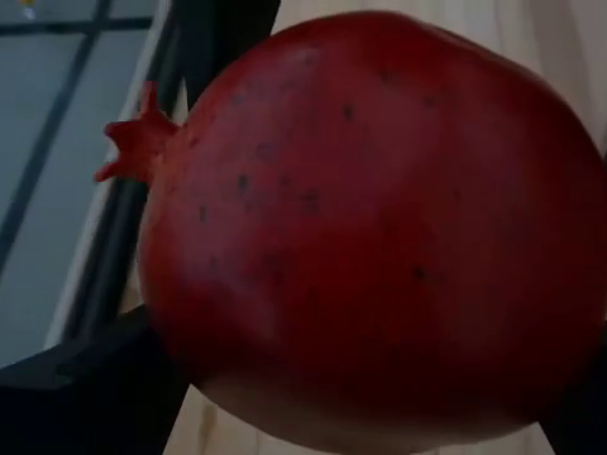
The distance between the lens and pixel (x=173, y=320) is 2.6 inches.
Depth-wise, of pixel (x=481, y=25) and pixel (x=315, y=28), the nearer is pixel (x=315, y=28).
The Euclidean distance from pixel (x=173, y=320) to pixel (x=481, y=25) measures 12.7 inches.
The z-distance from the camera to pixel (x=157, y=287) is 2.7 inches.
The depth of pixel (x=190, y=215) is 2.5 inches.
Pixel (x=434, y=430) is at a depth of 2.5 inches.
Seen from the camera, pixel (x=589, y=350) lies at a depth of 2.5 inches.
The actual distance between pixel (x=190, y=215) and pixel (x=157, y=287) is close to 0.6 inches.
